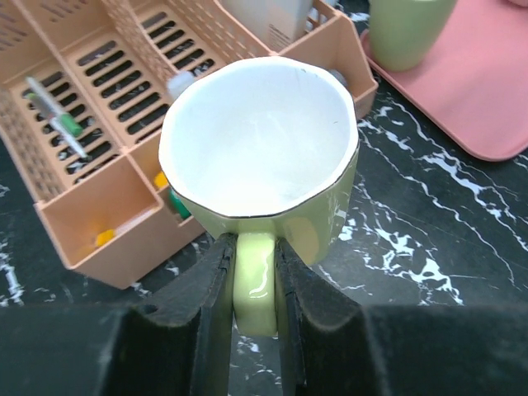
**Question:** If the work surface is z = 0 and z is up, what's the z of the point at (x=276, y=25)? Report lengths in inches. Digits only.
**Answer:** 3.2

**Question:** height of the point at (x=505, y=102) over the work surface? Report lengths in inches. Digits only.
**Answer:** 0.0

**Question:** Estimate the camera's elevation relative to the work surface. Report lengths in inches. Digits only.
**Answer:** 13.1

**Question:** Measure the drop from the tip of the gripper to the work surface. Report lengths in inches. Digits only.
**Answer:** 7.5

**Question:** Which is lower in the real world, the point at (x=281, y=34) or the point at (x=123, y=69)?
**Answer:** point at (x=123, y=69)

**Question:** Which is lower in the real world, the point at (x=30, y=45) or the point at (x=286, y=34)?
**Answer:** point at (x=30, y=45)

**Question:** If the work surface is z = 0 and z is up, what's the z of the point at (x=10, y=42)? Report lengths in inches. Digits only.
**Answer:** 2.4

